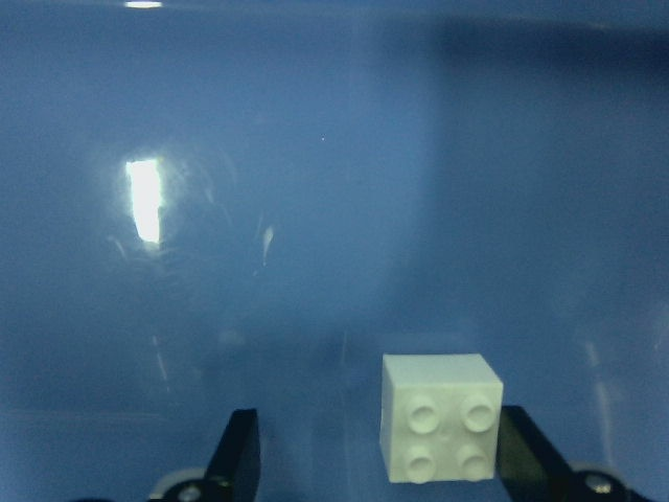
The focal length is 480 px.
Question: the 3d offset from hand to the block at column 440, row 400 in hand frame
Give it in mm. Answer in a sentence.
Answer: The move is 17 millimeters right, 18 millimeters up and 20 millimeters back.

